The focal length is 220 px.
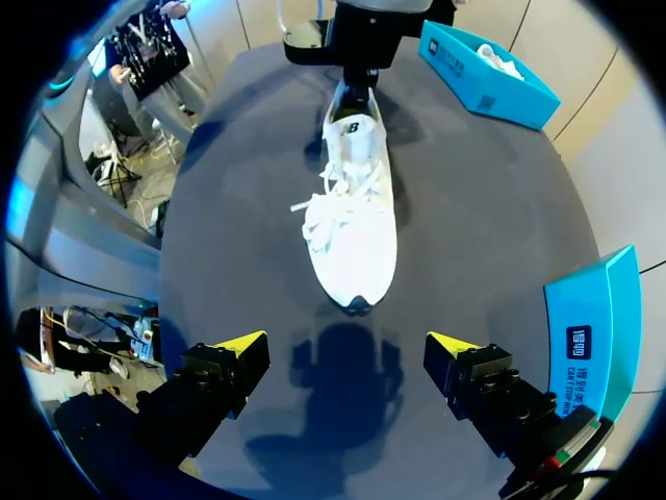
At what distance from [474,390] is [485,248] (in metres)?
0.281

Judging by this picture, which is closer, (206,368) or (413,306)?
(206,368)

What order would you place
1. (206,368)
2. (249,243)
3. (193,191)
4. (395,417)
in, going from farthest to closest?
1. (193,191)
2. (249,243)
3. (395,417)
4. (206,368)

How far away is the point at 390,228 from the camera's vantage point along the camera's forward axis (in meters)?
0.219

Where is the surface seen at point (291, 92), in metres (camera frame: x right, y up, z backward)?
(-0.126, 0.369, -0.380)

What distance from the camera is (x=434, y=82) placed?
0.403 meters

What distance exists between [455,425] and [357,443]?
13.8 cm

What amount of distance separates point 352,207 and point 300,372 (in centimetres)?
20.1

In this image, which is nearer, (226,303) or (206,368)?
(206,368)

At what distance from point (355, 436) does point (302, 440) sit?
0.231ft

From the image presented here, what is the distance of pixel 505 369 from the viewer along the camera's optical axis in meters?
0.063

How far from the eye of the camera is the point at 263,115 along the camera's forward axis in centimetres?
35.8

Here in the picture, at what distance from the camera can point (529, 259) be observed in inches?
10.84

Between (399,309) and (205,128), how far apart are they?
1.756 feet

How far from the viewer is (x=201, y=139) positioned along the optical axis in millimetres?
348

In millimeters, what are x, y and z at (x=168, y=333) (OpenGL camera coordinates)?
(-282, -122, -241)

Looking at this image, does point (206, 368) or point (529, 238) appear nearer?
point (206, 368)

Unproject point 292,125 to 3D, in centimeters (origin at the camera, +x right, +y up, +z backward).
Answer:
(-10.2, 24.1, -34.5)

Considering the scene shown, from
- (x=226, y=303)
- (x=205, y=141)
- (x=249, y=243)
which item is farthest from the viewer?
(x=205, y=141)

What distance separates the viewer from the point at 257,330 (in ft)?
0.821

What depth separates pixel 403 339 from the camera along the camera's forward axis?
0.249 m

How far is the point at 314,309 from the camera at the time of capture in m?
0.259
